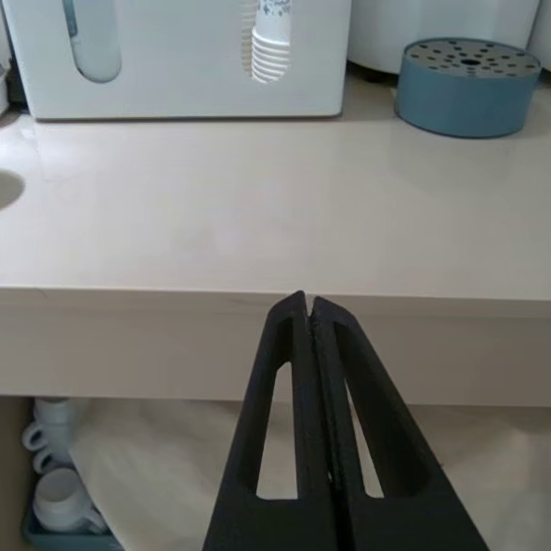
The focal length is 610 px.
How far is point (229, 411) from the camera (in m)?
0.675
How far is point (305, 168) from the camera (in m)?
0.469
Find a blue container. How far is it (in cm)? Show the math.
Pixel: (468, 77)
Endpoints: (400, 78), (530, 97)
Apparent span = sqrt((530 - 400)^2 + (97 - 78)^2) = 131 px
Real span ≈ 10.8 cm
Depth = focal length * real span / apparent span = 610 * 10.8 / 131 = 50.3 cm
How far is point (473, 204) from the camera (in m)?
0.430
